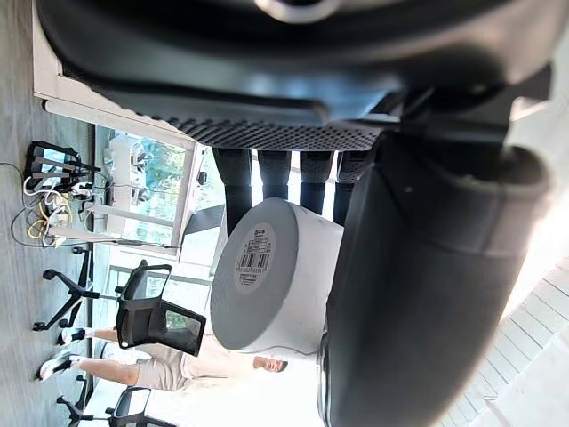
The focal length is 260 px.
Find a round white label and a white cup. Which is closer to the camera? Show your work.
Round white label: at (255, 261), depth ≈ 11.0 cm
White cup: at (286, 308), depth ≈ 8.9 cm
Depths: 8.9 < 11.0
Answer: white cup
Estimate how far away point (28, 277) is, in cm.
135.9
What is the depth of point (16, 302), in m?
1.296
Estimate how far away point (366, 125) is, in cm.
6.7
